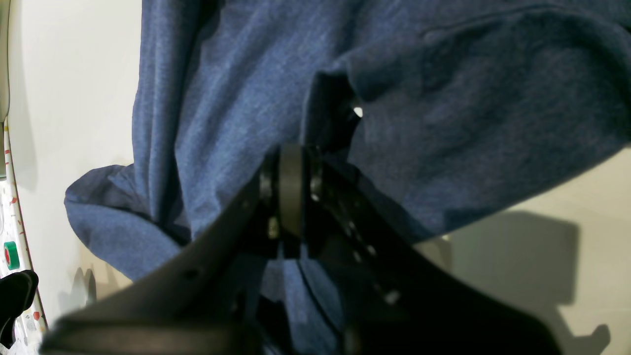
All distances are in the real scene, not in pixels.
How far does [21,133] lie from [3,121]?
0.078 metres

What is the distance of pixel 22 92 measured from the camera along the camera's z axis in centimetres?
35.0

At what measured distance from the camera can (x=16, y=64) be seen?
1.156 ft

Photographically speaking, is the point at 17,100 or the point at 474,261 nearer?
the point at 474,261

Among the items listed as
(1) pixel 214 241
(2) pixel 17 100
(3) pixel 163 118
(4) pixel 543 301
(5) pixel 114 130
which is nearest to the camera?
(1) pixel 214 241

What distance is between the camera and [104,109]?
10.15 inches

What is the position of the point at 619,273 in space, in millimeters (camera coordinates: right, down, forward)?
(119, 37, 103)

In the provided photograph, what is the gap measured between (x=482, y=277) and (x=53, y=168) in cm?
44.5

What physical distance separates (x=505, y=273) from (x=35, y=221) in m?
0.529

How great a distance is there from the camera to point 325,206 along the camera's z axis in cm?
8.6

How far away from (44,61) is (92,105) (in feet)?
0.406

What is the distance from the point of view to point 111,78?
24.8 centimetres

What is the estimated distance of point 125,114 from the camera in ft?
0.790

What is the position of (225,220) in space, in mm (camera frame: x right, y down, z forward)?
(-24, 12, 75)

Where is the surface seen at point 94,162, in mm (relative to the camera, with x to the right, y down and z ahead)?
(-223, -16, 274)

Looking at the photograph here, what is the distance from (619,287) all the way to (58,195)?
0.484 meters

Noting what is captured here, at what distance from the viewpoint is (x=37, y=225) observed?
1.192ft

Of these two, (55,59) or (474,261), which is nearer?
(474,261)

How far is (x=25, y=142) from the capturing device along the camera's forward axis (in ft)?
1.182

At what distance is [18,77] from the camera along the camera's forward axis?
0.354 metres

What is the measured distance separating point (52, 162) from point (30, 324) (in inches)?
10.53

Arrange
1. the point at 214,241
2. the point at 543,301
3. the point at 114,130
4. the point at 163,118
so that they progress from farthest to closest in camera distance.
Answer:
the point at 114,130
the point at 163,118
the point at 543,301
the point at 214,241

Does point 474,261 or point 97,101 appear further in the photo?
point 97,101
